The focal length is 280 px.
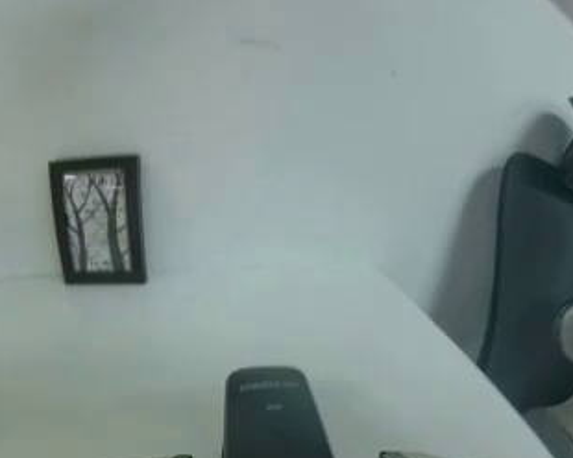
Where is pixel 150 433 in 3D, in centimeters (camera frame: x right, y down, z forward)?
(-9.9, 13.7, 14.8)

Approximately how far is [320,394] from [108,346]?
8.10 inches

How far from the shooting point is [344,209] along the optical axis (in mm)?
407

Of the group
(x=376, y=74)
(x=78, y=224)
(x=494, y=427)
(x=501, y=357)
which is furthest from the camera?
(x=501, y=357)

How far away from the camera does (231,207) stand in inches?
14.36

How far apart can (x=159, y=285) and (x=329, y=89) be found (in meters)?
0.32

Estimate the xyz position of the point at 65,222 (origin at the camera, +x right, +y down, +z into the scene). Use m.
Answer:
(-0.265, -0.024, 0.296)

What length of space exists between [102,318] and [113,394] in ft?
0.36

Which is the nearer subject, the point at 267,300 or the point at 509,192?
the point at 267,300

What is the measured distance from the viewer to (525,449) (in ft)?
0.50

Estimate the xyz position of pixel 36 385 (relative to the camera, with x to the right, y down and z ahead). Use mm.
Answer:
(-216, 114, 162)

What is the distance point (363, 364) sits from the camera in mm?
245

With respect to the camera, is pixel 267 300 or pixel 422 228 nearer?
pixel 267 300

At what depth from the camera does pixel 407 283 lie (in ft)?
1.56

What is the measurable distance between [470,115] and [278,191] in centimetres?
32.9

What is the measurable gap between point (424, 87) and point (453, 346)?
352mm

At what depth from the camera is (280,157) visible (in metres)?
0.36

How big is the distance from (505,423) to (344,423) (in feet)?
0.56

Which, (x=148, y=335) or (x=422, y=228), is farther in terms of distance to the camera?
(x=422, y=228)

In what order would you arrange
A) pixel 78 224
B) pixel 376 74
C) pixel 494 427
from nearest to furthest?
pixel 494 427 < pixel 78 224 < pixel 376 74

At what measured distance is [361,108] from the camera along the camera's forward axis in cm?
36.9

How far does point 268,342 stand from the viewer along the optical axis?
0.851 feet

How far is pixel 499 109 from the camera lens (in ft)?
1.36
